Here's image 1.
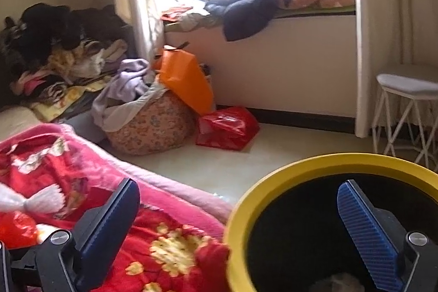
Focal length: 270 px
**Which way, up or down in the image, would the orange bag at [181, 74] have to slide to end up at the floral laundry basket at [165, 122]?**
Down

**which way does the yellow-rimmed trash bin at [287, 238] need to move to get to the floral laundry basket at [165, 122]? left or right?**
Left

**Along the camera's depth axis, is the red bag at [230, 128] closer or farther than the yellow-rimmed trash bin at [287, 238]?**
Farther

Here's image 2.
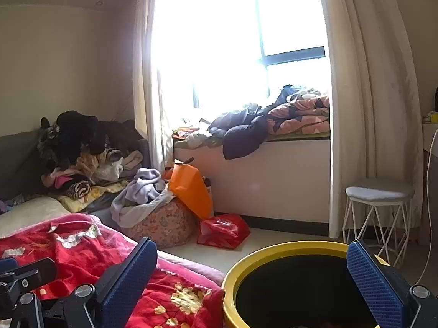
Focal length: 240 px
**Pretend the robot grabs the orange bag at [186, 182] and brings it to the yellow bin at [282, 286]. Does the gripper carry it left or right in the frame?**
Right

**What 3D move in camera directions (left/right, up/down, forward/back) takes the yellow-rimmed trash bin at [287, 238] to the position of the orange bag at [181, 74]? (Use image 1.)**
15.7 inches left, then 14.8 inches up, then 47.2 inches forward

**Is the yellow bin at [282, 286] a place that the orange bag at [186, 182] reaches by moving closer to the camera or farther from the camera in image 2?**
Closer

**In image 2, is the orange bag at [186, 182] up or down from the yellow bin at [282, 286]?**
Up

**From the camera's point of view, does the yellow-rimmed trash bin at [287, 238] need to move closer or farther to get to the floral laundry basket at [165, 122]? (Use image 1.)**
Farther

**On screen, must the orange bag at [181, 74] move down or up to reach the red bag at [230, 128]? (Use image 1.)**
Down

